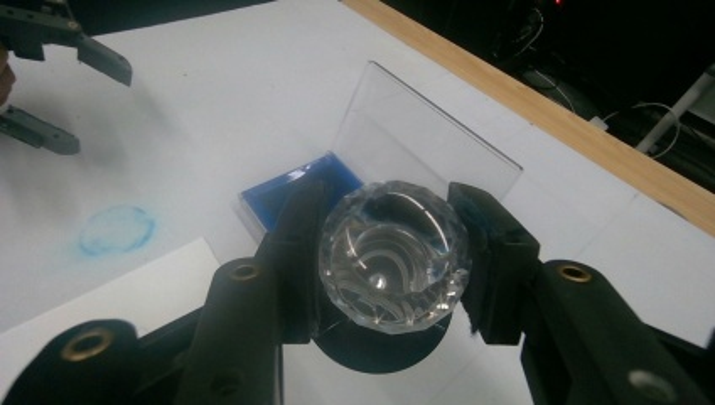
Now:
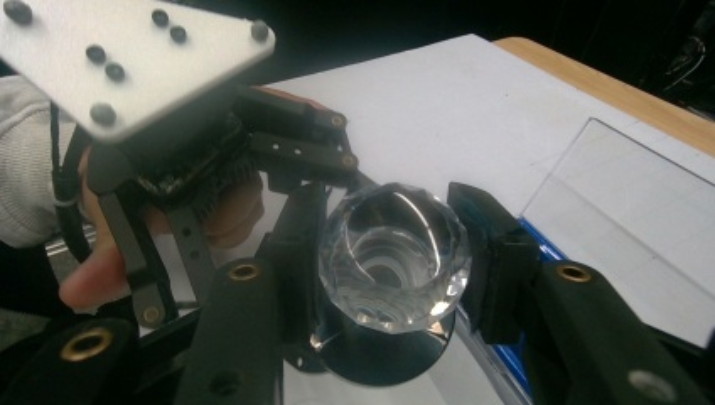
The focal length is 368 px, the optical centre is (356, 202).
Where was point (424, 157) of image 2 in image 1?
[257, 108]
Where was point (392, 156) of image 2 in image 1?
[225, 108]
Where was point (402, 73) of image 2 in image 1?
[246, 28]
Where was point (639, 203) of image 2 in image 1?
[438, 140]
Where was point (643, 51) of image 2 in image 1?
[495, 19]
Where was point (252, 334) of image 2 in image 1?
on the gripper
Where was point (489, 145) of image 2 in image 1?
[320, 96]
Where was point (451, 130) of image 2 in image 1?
[286, 83]
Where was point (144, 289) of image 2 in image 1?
out of view
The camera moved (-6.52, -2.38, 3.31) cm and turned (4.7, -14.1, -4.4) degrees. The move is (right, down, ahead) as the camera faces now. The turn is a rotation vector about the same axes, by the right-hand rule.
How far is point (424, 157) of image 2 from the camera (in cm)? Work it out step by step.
In image 1: (257, 108)
Lens distortion: small
With the camera's turn undone = (257, 108) rotated by (-4.7, 14.1, 4.4) degrees = (357, 139)
Shift in x = 357 - 424 = -67 px
Pixels from centre = 357 - 356 = 1 px
Depth = (focal length * move right - pixels from centre * move ahead) / shift = (368 * (-6.52) - 1 * 3.31) / (-67) = (-2399.36 - 3.31) / (-67) = -2402.67 / (-67) = 35.9 cm
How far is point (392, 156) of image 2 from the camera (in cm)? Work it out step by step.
In image 1: (225, 108)
Lens distortion: small
With the camera's turn undone = (225, 108) rotated by (-4.7, 14.1, 4.4) degrees = (328, 138)
Shift in x = 328 - 392 = -64 px
Pixels from centre = 328 - 356 = -28 px
Depth = (focal length * move right - pixels from centre * move ahead) / shift = (368 * (-6.52) - (-28) * 3.31) / (-64) = (-2399.36 - (-92.68)) / (-64) = -2306.68 / (-64) = 36.0 cm
